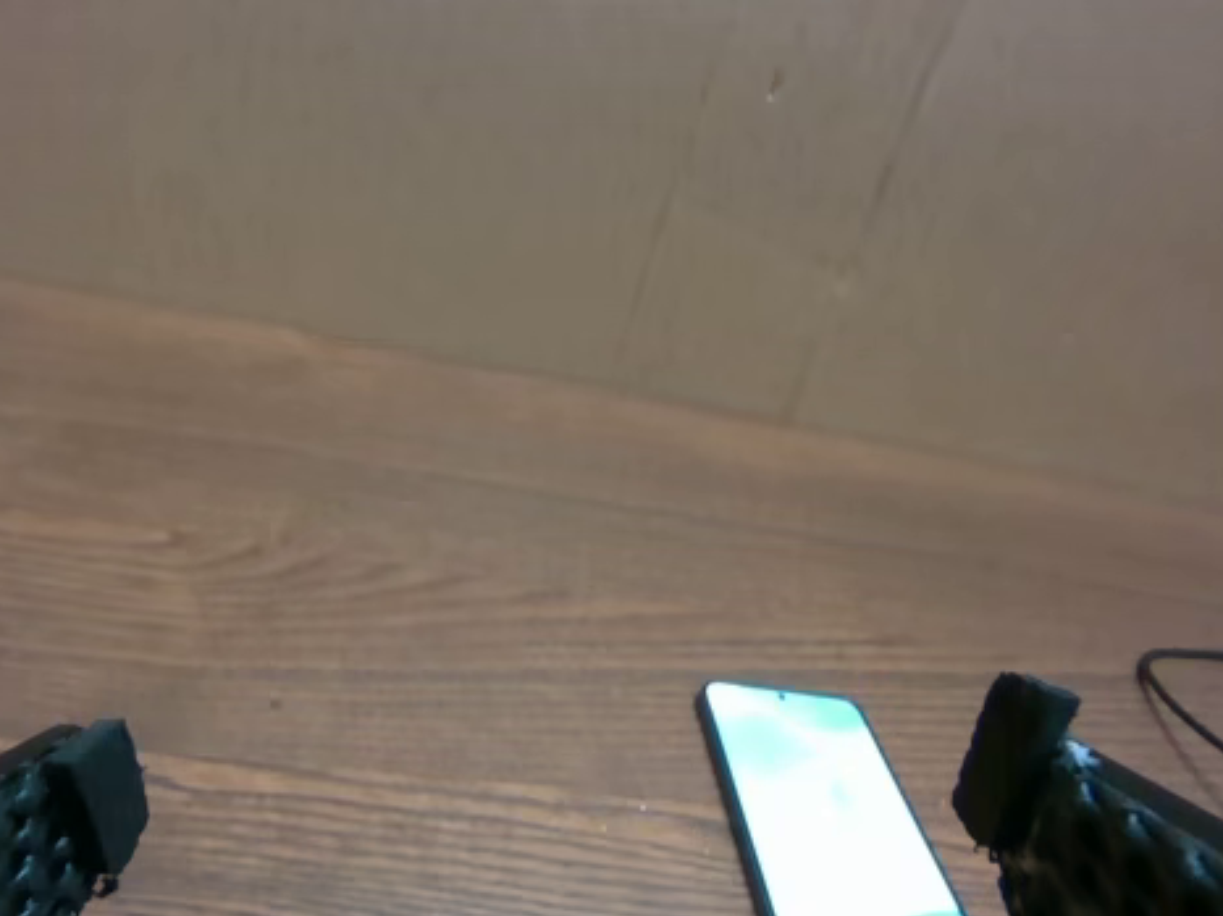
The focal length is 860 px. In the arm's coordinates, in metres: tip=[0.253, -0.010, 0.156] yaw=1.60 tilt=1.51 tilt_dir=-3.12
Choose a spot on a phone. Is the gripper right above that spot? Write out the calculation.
Phone: at (833, 849)
Where the gripper would land: below the image
Gap right in the image ≈ 0.157 m
Gap up in the image ≈ 0.133 m
Image right, in the arm's axes = (cos(yaw), sin(yaw)) = (cos(1.60), sin(1.60)) = (-0.029, 1.000)
Image up, in the arm's axes = (-sin(yaw), cos(yaw)) = (-1.000, -0.029)
Move = gap right × image right + gap up × image up = 0.157 × (-0.029, 1.000) + 0.133 × (-1.000, -0.029) = (-0.138, 0.153) m
Target = tip + move = (0.253, -0.010) + (-0.138, 0.153) = (0.115, 0.143) m
Length of the move = √((-0.138)² + 0.153²) = 0.206 m
Lined up (within 0.02 m)? 0.206 ≥ 0.02, so no
